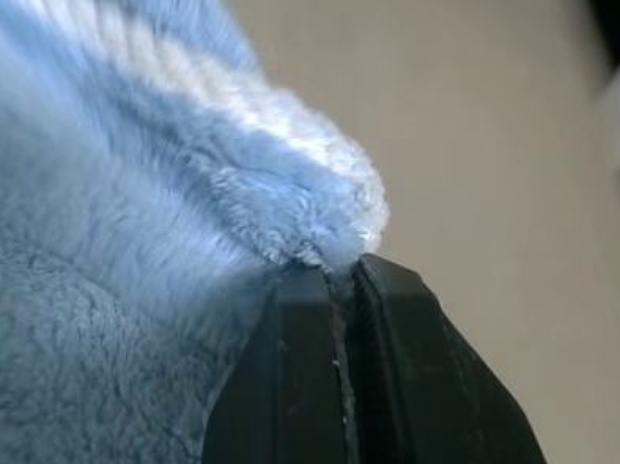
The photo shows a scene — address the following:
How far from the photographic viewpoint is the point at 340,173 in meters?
0.095

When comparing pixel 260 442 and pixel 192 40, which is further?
pixel 192 40

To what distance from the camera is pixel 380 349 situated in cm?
7.3

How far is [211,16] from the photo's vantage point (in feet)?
0.336

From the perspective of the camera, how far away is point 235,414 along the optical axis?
0.217ft

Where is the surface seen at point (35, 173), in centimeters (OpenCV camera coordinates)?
(-4.0, -0.9, 8.9)

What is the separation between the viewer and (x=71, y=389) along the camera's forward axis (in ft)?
0.266

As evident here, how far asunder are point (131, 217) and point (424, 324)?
45 millimetres

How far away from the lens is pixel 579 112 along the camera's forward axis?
24.0 centimetres

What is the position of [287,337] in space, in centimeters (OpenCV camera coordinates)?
(-0.3, 1.2, 7.3)

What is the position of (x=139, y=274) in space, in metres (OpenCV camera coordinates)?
(-0.025, 0.006, 0.090)

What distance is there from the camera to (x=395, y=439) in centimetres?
6.4

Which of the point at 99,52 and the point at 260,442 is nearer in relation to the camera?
the point at 260,442

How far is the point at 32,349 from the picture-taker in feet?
0.268

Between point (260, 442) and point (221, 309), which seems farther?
point (221, 309)

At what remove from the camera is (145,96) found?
94mm

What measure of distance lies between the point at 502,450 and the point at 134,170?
0.207ft

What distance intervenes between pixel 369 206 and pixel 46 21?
0.059m

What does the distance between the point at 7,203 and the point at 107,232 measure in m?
0.015

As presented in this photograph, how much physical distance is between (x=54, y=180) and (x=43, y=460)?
0.039 m

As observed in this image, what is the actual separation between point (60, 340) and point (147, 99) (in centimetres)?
3.8
